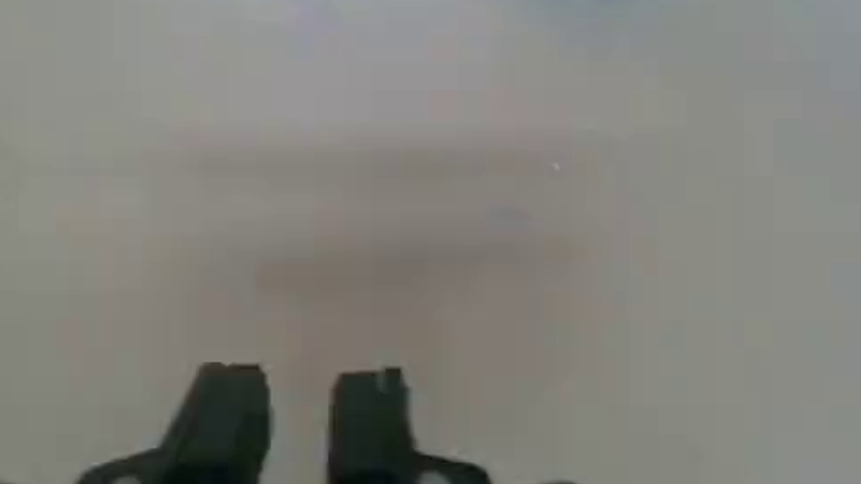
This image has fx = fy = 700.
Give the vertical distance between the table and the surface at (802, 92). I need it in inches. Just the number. 0.0
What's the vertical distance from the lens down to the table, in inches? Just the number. 21.9
